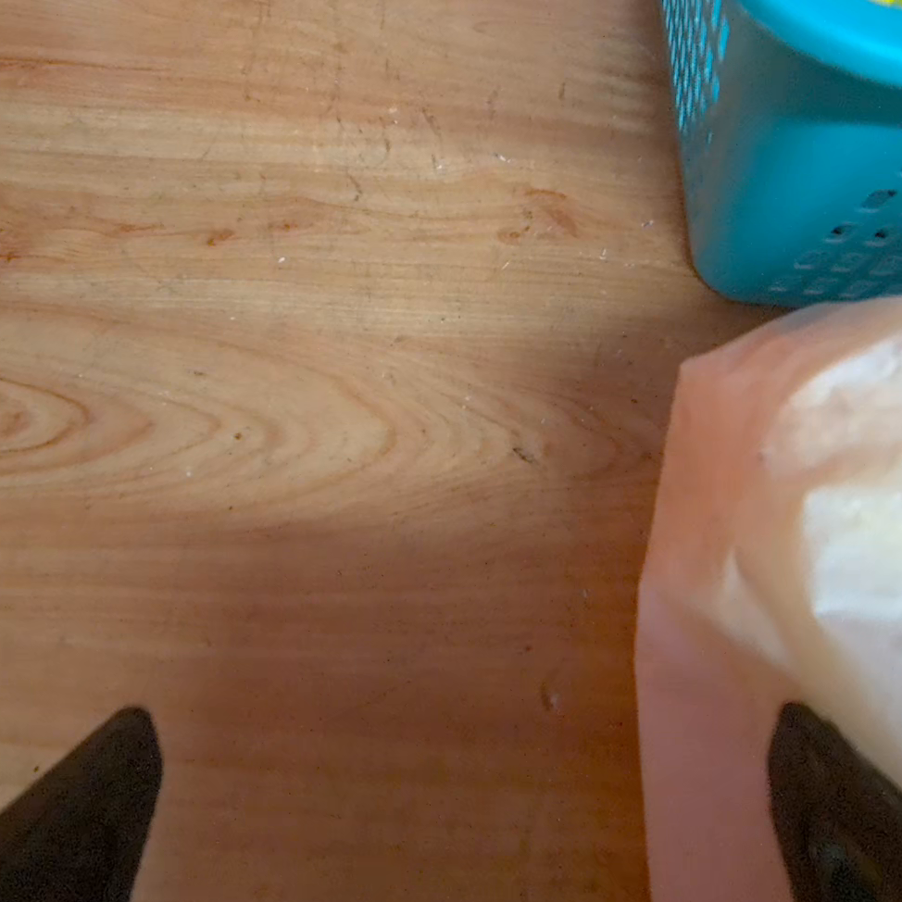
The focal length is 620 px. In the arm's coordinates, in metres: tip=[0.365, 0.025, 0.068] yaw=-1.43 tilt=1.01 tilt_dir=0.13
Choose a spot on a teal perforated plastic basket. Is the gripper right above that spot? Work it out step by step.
Teal perforated plastic basket: pixel (874, 123)
Spot straight below the gripper: (447, 758)
Offset right in the image ≈ 0.083 m
Offset up in the image ≈ 0.098 m
Image right, in the arm's axes = (cos(yaw), sin(yaw)) = (cos(-1.43), sin(-1.43)) = (0.140, -0.990)
Image up, in the arm's axes = (-sin(yaw), cos(yaw)) = (0.990, 0.140)
Move = offset right × image right + offset up × image up = 0.083 × (0.140, -0.990) + 0.098 × (0.990, 0.140) = (0.109, -0.068) m
Goal = tip + move = (0.365, 0.025) + (0.109, -0.068) = (0.474, -0.043) m
Length of the move = √(0.109² + (-0.068)²) = 0.128 m
Lined up (within 0.02 m)? 0.128 ≥ 0.02, so no
